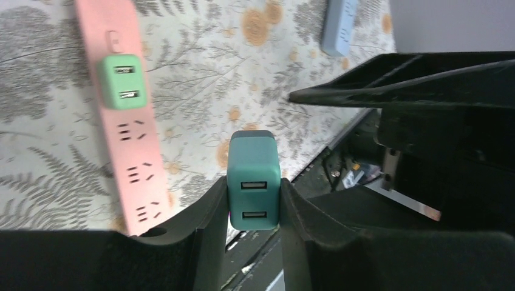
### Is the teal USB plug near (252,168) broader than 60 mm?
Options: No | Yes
No

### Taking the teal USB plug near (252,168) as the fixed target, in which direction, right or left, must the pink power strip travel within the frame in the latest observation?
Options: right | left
right

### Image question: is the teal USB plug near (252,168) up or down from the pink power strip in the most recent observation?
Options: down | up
down

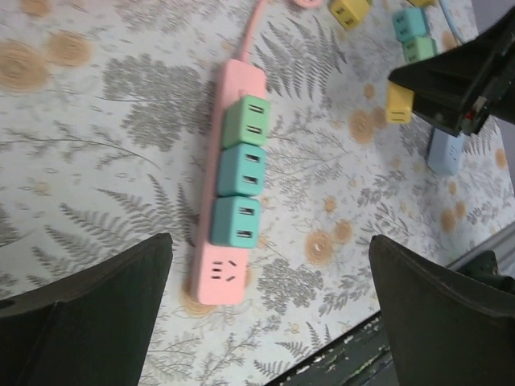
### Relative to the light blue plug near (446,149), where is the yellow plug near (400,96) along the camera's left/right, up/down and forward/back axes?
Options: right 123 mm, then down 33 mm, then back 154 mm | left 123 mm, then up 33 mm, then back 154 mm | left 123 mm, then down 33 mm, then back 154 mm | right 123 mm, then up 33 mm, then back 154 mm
left 123 mm, then up 33 mm, then back 154 mm

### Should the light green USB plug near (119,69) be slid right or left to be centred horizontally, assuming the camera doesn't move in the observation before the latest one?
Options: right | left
right

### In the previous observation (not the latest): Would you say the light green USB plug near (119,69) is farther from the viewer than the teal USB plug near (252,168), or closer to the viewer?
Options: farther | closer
farther

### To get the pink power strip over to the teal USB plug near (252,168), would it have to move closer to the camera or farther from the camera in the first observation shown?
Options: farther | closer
closer

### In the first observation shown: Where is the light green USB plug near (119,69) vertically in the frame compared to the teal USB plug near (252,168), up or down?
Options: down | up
up

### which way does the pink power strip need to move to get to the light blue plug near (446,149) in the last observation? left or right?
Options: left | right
right

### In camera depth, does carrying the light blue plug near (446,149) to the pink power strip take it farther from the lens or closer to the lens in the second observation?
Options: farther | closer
closer

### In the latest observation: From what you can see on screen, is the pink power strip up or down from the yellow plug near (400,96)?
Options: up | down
down

